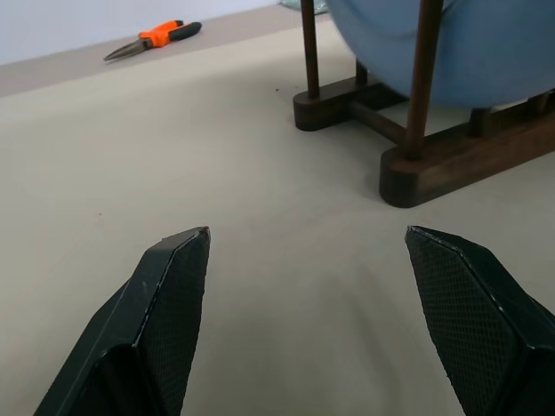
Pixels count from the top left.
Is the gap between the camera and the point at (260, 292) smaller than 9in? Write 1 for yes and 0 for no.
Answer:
1
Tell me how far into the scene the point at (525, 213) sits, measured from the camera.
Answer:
Estimated at 6.0in.
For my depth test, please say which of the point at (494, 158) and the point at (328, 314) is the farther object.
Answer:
The point at (494, 158) is further away.
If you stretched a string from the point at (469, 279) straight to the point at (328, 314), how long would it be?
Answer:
roughly 2.3in
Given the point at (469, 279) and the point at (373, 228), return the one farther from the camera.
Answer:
The point at (373, 228) sits farther back.
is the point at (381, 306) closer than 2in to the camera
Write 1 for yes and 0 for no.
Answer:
0
